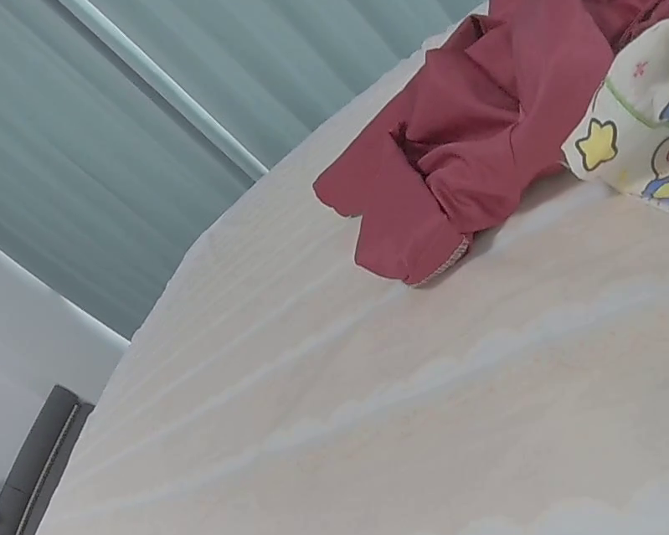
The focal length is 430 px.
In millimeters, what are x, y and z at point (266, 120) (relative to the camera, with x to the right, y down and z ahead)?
(-251, -525, 1604)

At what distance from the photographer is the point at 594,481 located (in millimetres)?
95

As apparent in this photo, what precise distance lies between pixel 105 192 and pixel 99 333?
37.84 inches

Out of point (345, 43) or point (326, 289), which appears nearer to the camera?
point (326, 289)

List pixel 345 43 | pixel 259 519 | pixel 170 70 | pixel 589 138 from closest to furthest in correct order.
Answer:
1. pixel 589 138
2. pixel 259 519
3. pixel 345 43
4. pixel 170 70

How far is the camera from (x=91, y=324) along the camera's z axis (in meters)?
2.495

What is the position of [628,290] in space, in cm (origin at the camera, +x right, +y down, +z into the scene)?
(10.2, 0.3, 13.1)

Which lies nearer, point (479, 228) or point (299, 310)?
point (479, 228)

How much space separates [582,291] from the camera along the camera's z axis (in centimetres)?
14.8

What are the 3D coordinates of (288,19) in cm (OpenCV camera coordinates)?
(-17.0, -78.6, 136.6)

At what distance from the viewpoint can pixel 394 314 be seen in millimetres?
239

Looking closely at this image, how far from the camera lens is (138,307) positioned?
8.026 ft

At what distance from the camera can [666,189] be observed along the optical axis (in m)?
0.146

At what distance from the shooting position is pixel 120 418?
0.707 metres

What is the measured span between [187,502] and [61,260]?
244.1 cm

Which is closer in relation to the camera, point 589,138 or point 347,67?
point 589,138

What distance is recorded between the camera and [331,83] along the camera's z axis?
146.7 cm

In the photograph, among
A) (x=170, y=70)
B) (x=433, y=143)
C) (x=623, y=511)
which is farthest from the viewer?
(x=170, y=70)

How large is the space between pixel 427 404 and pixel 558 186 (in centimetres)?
13.3

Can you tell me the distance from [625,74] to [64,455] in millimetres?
2664

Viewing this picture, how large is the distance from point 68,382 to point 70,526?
201.3 cm

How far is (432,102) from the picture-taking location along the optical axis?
262mm

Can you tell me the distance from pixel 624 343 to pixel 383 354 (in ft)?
0.408
